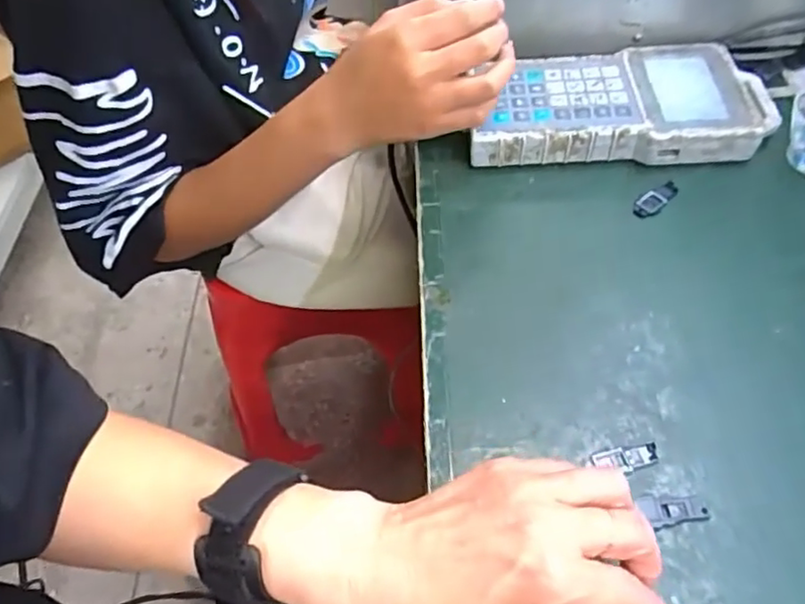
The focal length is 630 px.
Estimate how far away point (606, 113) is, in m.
0.468
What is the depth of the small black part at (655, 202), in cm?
44.3
